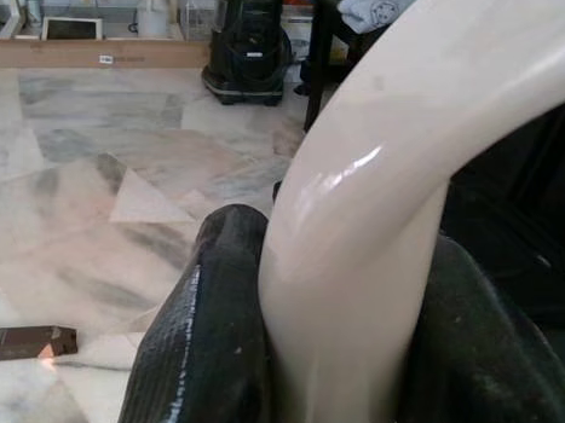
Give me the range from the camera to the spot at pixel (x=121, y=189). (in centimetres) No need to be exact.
127 centimeters

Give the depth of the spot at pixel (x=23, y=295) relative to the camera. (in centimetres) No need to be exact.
94 centimeters

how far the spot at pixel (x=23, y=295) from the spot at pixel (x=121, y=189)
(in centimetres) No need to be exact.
41 centimeters

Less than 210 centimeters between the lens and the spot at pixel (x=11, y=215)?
yep

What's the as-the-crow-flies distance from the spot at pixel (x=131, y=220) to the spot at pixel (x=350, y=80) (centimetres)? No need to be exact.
117 centimeters

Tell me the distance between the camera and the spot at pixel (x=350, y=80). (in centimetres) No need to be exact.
6 centimeters

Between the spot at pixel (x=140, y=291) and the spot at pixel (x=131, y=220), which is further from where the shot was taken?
the spot at pixel (x=131, y=220)

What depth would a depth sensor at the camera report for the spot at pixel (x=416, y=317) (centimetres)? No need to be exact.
6 centimeters

